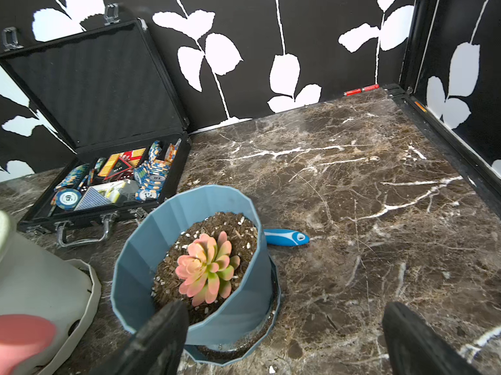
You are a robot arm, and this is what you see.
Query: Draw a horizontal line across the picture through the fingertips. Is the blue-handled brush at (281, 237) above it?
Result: yes
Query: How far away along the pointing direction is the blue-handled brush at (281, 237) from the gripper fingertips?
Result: roughly 7.4 inches
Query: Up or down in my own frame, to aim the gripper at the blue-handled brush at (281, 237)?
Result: down
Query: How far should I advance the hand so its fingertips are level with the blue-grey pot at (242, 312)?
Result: roughly 2.3 inches
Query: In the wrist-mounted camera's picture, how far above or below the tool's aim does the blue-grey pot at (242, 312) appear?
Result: 3.3 inches down
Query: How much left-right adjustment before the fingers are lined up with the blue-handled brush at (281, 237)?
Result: 0.1 inches to the left
